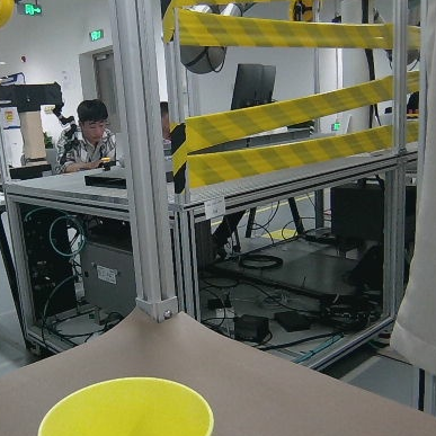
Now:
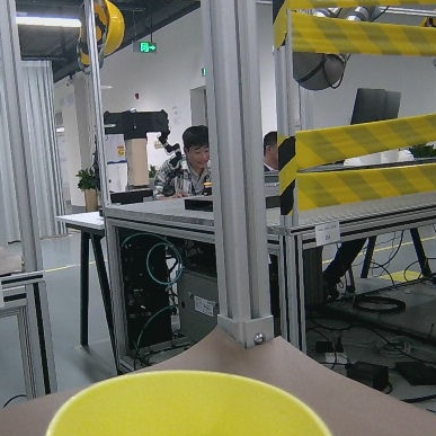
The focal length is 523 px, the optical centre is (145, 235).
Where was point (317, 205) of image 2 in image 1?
[205, 183]
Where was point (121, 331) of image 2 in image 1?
[27, 304]
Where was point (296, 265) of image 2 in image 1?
[190, 237]
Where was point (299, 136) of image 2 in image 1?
[188, 122]
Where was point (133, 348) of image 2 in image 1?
[40, 318]
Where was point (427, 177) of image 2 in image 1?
[296, 154]
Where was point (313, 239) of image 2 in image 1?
[203, 213]
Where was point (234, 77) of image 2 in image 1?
[143, 119]
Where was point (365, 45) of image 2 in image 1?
[242, 38]
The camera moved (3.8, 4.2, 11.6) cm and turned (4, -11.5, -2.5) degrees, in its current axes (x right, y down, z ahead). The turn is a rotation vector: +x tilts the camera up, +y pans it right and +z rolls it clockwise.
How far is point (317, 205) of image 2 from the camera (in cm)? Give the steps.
Match in image 1: (205, 183)
Lens distortion: small
With the camera's turn undone = (205, 183) rotated by (-4, 11.5, 2.5) degrees = (316, 223)
Shift in y = 223 − 205 = 18 px
Pixels from centre = 223 − 235 = -12 px
Depth = (focal length × move down − pixels from centre × move ahead) ÷ shift = (523 × 4.2 − (-12) × 11.6) ÷ 18 = (2196.6 − (-139.2)) ÷ 18 = 2335.8 ÷ 18 = 129.8 cm
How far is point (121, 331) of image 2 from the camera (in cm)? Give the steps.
Match in image 1: (27, 304)
Lens distortion: small
With the camera's turn undone = (27, 304) rotated by (-4, 11.5, 2.5) degrees = (130, 337)
Shift in x = 130 − 121 = 9 px, too small to triangulate
Depth by eye ≈ 227.7 cm
